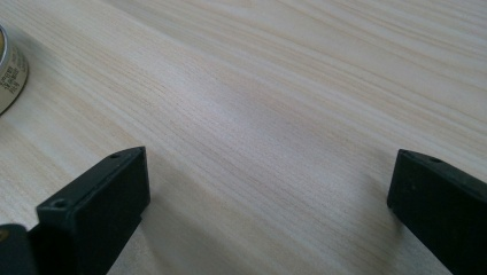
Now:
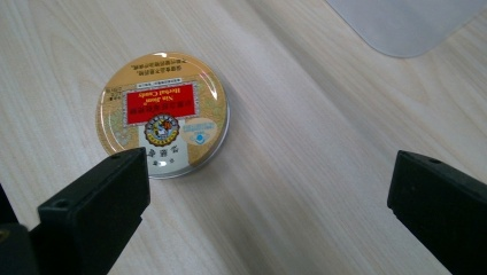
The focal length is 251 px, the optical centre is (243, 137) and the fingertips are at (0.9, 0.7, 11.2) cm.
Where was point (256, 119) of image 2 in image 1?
[65, 61]
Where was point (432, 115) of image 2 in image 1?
[259, 13]
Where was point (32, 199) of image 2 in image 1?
out of view
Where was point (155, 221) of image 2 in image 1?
out of view
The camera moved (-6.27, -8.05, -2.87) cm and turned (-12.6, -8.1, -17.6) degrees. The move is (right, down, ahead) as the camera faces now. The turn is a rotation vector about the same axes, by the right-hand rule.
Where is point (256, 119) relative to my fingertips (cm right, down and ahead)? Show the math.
Same point in image 1: (65, 61)
Lens distortion: small
Without the rotation = (65, 61) rotated by (12.6, 8.1, 17.6) degrees = (136, -44)
Shift in y = -44 − 119 = -163 px
Pixels from centre = -44 − 137 = -181 px
Depth = (focal length × move down − pixels from centre × move ahead) / shift = (251 × (-8.05) − (-181) × (-2.87)) / (-163) = (-2020.55 − 519.47) / (-163) = -2540.02 / (-163) = 15.6 cm
Right of the camera = (x − centre x) × depth / focal length = (256 − 243) × 15.6 / 251 = 0.8 cm
Down from the camera = (y − centre y) × depth / focal length = (119 − 137) × 15.6 / 251 = -1.1 cm
From the fingertips = (right, down, depth) − fingertips = (0.8, -1.1, 15.6) − (0.9, 0.7, 11.2) = (-0.1, -1.8, 4.4) cm
Would closing now pinch that exact spot? no
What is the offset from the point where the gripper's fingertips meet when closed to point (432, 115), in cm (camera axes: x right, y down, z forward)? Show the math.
Same point in image 1: (259, 13)
Lens distortion: small
Without the rotation = (259, 13) rotated by (12.6, 8.1, 17.6) degrees = (353, -51)
Shift in y = -51 − 115 = -166 px
Pixels from centre = -51 − 137 = -188 px
Depth = (focal length × move down − pixels from centre × move ahead) / shift = (251 × (-8.05) − (-188) × (-2.87)) / (-166) = (-2020.55 − 539.56) / (-166) = -2560.11 / (-166) = 15.4 cm
Right of the camera ≈ 11.8 cm
Down from the camera ≈ -1.4 cm
From the fingertips = (right, down, depth) − fingertips = (11.8, -1.4, 15.4) − (0.9, 0.7, 11.2) = (10.9, -2.1, 4.2) cm
Would closing now pinch that exact spot? no
